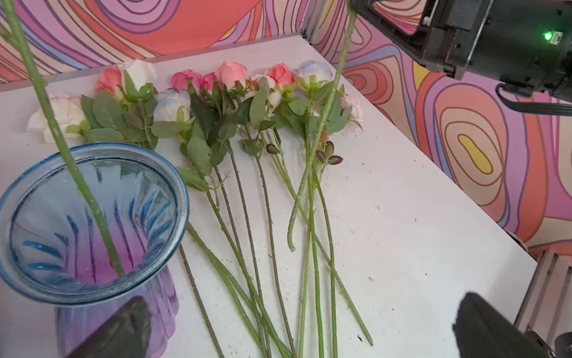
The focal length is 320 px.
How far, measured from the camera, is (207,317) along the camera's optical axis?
39.5cm

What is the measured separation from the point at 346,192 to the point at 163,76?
0.396 metres

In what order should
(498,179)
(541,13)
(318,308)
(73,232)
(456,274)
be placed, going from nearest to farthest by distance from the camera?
(541,13)
(73,232)
(318,308)
(456,274)
(498,179)

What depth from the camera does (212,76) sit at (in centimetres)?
56.7

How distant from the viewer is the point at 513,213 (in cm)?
65.3

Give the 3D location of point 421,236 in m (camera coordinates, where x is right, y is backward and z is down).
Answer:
(0.233, -0.554, 0.088)

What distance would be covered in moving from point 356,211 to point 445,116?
12.73 inches

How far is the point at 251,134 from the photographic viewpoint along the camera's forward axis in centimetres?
55.3

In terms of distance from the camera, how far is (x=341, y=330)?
0.433 metres

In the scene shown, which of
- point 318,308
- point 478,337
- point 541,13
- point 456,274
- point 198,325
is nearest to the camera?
point 478,337

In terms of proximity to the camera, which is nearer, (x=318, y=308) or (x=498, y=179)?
(x=318, y=308)

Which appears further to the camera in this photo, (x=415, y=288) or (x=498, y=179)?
(x=498, y=179)

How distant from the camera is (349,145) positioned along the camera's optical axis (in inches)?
24.83

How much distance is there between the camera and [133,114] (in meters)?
0.468

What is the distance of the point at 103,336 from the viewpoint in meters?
0.086

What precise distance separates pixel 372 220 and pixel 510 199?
33.5 cm

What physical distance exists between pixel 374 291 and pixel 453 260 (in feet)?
0.566

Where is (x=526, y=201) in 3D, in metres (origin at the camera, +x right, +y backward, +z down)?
(0.481, -0.626, 0.039)

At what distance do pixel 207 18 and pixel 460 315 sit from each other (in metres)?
0.698

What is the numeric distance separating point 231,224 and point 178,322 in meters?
0.130

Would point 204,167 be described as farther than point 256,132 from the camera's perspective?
No

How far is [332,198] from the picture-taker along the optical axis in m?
0.547

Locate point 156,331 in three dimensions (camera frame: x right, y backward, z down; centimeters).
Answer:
(-11.2, -30.6, 12.2)
